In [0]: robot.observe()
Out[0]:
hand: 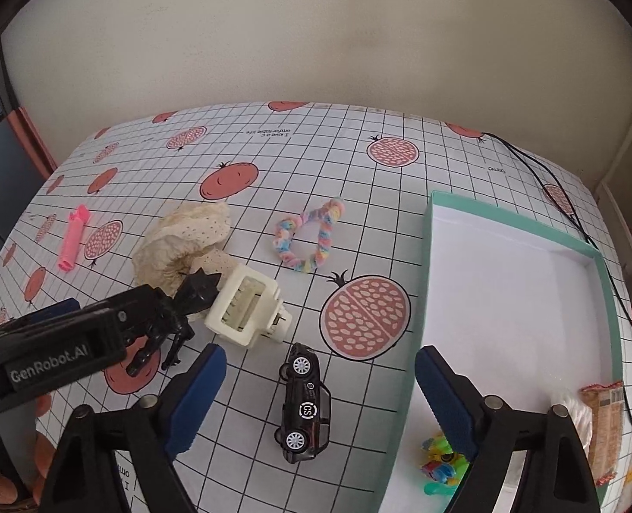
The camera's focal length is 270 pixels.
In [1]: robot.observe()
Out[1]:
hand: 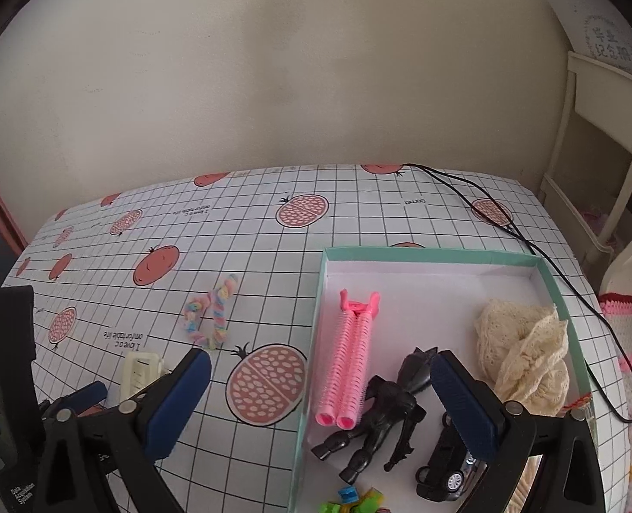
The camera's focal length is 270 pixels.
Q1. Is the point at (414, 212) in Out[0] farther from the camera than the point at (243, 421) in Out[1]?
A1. Yes

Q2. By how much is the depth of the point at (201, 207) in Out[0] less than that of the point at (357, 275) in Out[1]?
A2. 0.040m

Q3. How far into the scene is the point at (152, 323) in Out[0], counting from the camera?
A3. Approx. 0.157m

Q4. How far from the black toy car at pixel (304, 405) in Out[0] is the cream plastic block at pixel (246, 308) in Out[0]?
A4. Approx. 0.074m

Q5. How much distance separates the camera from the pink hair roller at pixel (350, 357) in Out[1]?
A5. Approx. 0.153m

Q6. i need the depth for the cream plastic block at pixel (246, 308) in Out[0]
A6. Approx. 0.170m

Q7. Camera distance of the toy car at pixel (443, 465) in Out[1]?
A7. Approx. 0.107m

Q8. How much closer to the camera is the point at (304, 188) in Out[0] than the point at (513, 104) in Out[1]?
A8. 0.044m

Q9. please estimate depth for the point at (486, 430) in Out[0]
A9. Approx. 0.055m

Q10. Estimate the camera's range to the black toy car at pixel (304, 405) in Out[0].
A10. Approx. 0.127m

